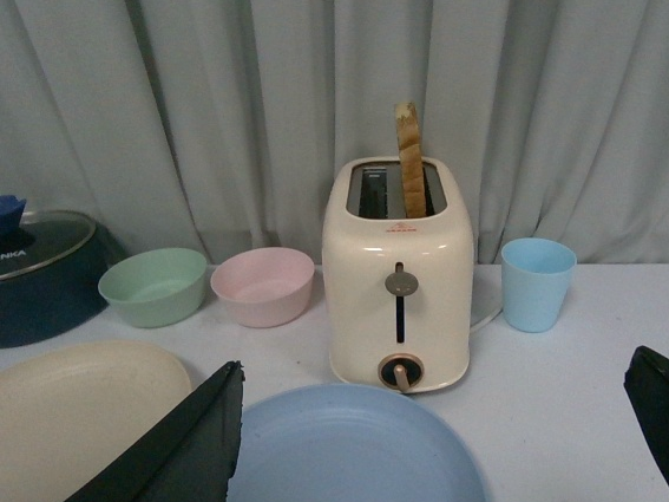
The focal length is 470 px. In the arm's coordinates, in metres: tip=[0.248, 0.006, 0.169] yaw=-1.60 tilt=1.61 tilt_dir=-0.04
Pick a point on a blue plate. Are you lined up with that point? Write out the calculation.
Blue plate: at (348, 467)
Spot straight below the gripper: below the image
Gap right in the image ≈ -0.038 m
Gap up in the image ≈ 0.170 m
Image right, in the arm's axes = (cos(yaw), sin(yaw)) = (cos(-1.60), sin(-1.60)) = (-0.029, -1.000)
Image up, in the arm's axes = (-sin(yaw), cos(yaw)) = (1.000, -0.029)
Move = gap right × image right + gap up × image up = -0.038 × (-0.029, -1.000) + 0.170 × (1.000, -0.029) = (0.171, 0.033) m
New position = tip + move = (0.248, 0.006) + (0.171, 0.033) = (0.419, 0.039) m
Length of the move = √(0.171² + 0.033²) = 0.174 m
Lined up (within 0.02 m)? 0.174 ≥ 0.02, so no
